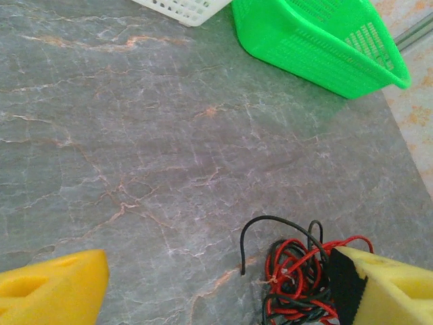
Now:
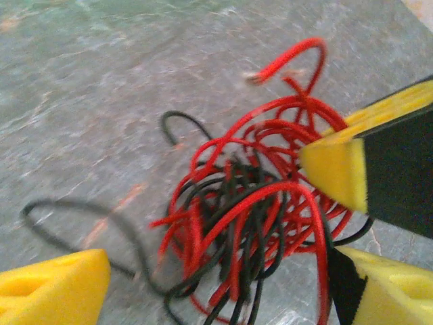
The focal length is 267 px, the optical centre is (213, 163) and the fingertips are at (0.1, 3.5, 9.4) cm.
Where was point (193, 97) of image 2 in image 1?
[294, 209]
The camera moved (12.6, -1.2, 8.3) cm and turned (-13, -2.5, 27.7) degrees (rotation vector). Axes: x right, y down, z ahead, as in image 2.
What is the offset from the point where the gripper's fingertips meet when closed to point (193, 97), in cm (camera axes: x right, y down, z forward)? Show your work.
Match in image 1: (294, 209)
Lens distortion: small
Corrected for the turn = (294, 209) rotated by (13, 2.5, -27.7) degrees = (305, 104)
Shift in x = 305 - 193 = 112 px
Pixels from centre = 305 - 213 = 92 px
Depth = (focal length * move right - pixels from centre * move ahead) / shift = (267 * 12.6 - 92 * 8.3) / 112 = (3364.2 - 763.6) / 112 = 2600.6 / 112 = 23.2 cm
Right of the camera = (x - centre x) * depth / focal length = (193 - 213) * 23.2 / 267 = -1.7 cm
Down from the camera = (y - centre y) * depth / focal length = (97 - 163) * 23.2 / 267 = -5.7 cm
Offset = (right, down, depth) - fingertips = (-1.7, -5.7, 23.2) - (0.1, 3.5, 9.4) = (-1.8, -9.2, 13.8) cm
Between the fingers? no
